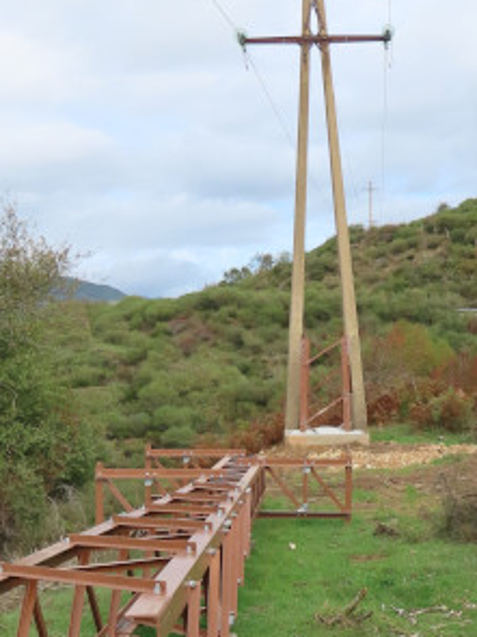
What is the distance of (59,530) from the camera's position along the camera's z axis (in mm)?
14006

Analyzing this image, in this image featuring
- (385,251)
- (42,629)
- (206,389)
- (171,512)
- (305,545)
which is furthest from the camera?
(385,251)

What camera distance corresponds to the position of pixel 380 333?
2846 cm

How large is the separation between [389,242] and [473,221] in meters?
4.91

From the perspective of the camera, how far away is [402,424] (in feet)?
66.2

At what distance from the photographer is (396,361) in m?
23.6

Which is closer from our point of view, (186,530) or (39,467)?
(186,530)

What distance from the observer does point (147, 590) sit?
4.25 metres

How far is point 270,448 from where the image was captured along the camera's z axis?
18834 millimetres

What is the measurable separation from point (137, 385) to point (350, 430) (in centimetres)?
1372

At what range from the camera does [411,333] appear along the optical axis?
24544 mm

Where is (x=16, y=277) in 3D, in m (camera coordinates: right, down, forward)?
(-4.37, -0.77, 16.39)

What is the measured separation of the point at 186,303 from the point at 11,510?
24.1 m

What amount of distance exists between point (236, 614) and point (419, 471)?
26.3 feet

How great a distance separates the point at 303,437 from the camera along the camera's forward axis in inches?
594

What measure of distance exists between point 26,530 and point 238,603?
7.40 meters

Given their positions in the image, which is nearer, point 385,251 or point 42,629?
point 42,629

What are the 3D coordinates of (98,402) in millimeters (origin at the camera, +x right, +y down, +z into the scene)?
(-3819, 2340, 22405)

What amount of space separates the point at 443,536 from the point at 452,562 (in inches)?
52.0

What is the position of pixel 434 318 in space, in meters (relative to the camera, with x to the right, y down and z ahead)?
(7.17, 0.06, 29.97)

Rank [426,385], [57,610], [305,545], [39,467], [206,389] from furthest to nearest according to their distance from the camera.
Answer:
[206,389], [426,385], [39,467], [305,545], [57,610]

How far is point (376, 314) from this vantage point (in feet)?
104

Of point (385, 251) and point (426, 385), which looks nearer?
point (426, 385)
